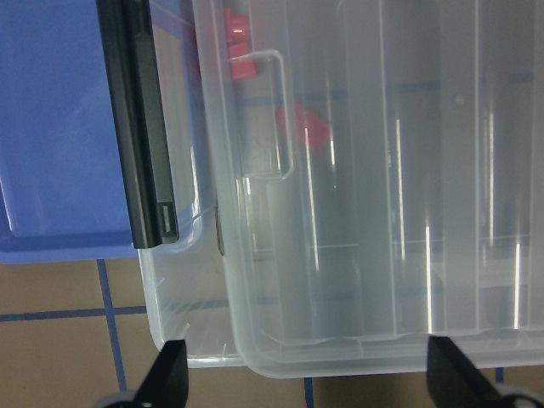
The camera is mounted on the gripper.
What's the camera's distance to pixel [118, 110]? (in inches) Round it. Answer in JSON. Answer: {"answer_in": 10}
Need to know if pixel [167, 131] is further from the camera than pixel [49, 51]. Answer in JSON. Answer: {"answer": false}
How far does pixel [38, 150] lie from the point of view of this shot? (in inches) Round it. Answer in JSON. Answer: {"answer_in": 17}
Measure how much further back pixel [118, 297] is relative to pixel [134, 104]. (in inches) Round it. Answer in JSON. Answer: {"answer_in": 8}
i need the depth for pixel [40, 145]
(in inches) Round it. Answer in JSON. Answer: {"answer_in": 17}
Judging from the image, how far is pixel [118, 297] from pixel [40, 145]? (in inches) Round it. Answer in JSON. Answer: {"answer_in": 8}
